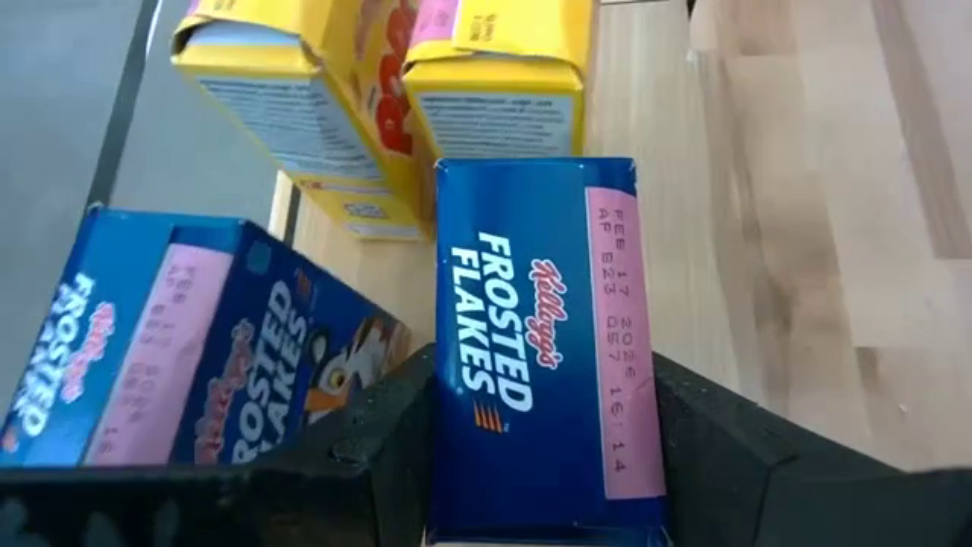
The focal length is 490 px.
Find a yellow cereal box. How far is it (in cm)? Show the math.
Pixel: (494, 81)
Opposite edges: (403, 79), (586, 79)
Apparent size = 586 - 403 = 183 px
Real size ≈ 4.1 cm
Distance from the camera = focal length * real size / apparent size = 490 * 4.1 / 183 = 11.0 cm
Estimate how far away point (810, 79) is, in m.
0.278
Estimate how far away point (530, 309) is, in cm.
8.6
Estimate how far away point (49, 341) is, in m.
0.097
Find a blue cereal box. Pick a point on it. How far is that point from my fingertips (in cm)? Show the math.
Where the fingertips would meet: at (536, 364), depth ≈ 11.0 cm
Blue cereal box: at (549, 441), depth ≈ 8.1 cm
Ahead = object depth - fingertip depth = 8.1 - 11.0 = -2.9 cm
Right of the fingertips ≈ 0.0 cm
Down from the fingertips ≈ 0.8 cm
Distance = sqrt(ahead^2 + right^2 + down^2) = sqrt((-2.9)^2 + 0.0^2 + 0.8^2) = 3.0 cm
